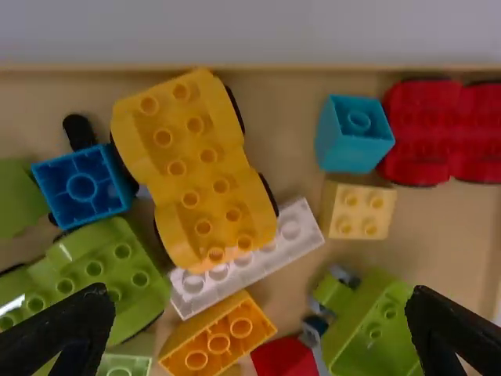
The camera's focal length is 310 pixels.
- If you reflected this image in a mirror held along its side edge, would the reflection show the green block seen at 376,325 to the left or right of the orange block seen at 217,335?
(A) left
(B) right
- (A) left
- If I stand where the camera is, which way do I move my hand to go from the orange block seen at 217,335 to the pale yellow block seen at 358,210, left or right?
(A) right
(B) left
- (A) right
- Which half of the picture (right or left) would you mask so that the pale yellow block seen at 358,210 disappears?
(A) right
(B) left
- (A) right
